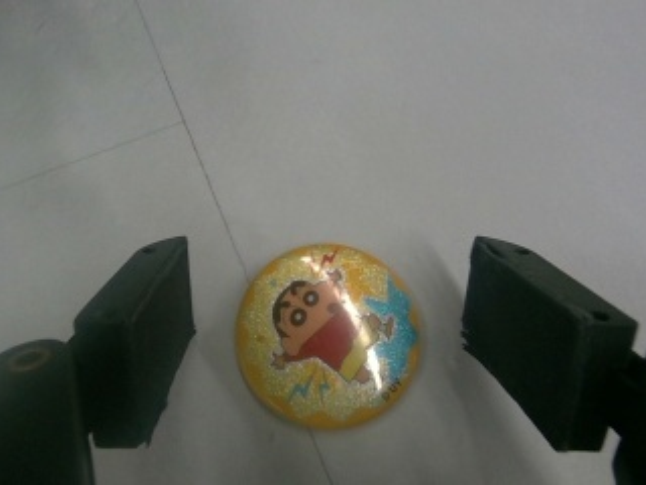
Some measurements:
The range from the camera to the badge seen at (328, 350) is 10.1 centimeters.
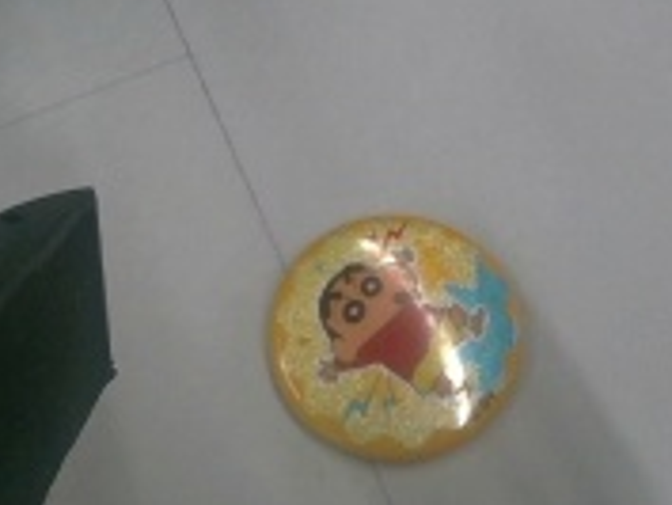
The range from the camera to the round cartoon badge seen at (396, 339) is 14.2 centimeters.
